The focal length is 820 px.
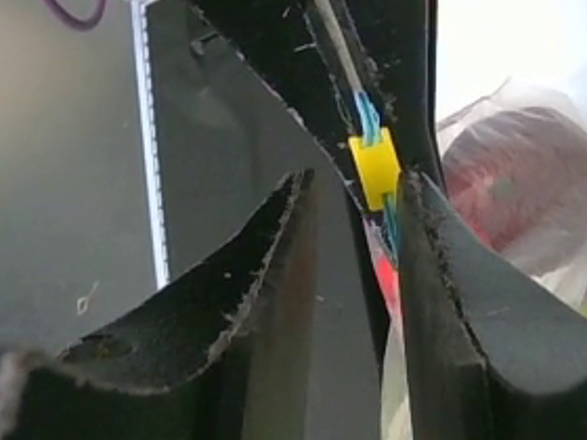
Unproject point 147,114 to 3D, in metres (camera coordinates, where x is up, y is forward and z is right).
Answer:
(0.067, 0.518, -0.091)

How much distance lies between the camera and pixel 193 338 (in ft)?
0.268

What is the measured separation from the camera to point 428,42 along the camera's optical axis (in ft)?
0.502

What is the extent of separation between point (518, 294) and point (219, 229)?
37.0 centimetres

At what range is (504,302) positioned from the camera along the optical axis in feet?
0.301

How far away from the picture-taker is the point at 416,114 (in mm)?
153

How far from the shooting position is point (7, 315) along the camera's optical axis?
23.62 inches

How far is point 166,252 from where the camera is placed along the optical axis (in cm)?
47.9

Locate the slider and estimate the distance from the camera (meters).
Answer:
[374, 168], 0.153 meters

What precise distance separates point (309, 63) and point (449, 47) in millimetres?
256

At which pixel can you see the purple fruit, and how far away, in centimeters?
(527,185), 23.5 centimeters

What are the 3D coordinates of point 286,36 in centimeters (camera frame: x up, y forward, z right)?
(3.1, 13.9, -0.1)

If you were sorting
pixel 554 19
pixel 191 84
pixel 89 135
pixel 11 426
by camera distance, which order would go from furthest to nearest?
pixel 89 135, pixel 191 84, pixel 554 19, pixel 11 426

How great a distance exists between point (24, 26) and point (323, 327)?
436 millimetres

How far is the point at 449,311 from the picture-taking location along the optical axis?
9.1 cm

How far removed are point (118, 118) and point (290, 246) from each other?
1.546ft

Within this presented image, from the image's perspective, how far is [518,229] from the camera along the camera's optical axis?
0.768 feet

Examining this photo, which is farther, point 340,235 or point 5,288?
point 5,288

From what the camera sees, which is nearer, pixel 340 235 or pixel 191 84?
pixel 340 235
